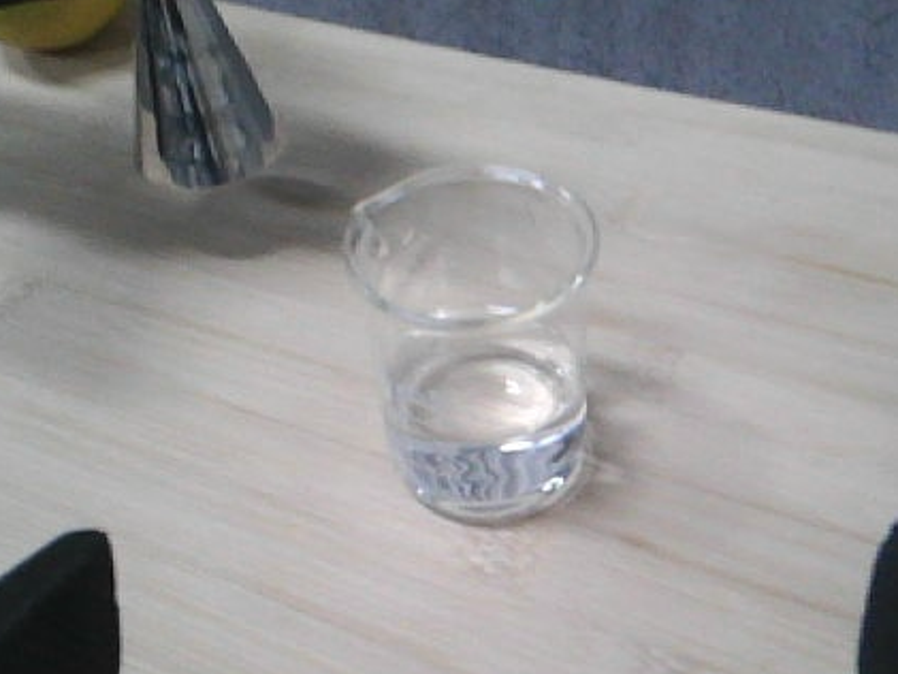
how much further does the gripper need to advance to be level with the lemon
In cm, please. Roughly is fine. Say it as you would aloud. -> Twenty-eight centimetres.
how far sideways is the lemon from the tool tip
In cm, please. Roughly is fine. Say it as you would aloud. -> Sixteen centimetres left.
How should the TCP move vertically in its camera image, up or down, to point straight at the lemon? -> Up.
